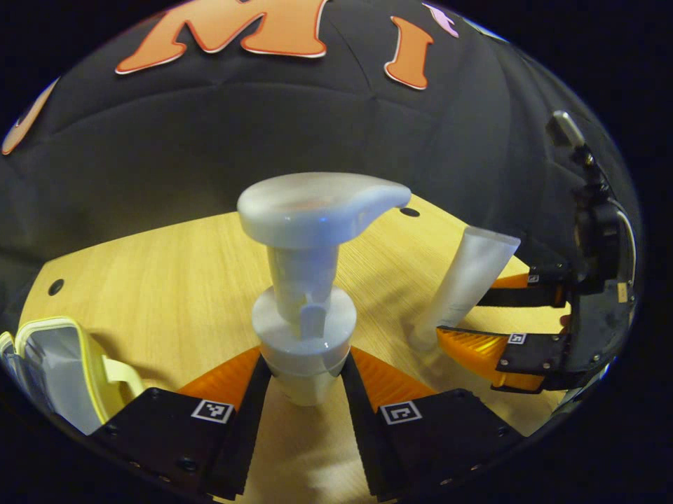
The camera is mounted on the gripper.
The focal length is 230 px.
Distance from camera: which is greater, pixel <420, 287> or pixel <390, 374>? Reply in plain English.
The more distant is pixel <420, 287>.
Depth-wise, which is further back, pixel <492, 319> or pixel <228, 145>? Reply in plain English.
Pixel <228, 145> is the farther one.
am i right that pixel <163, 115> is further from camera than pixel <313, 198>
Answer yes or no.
Yes.
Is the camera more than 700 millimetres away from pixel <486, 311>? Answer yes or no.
No.
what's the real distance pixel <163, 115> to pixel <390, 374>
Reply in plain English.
Somewhere around 508 millimetres.
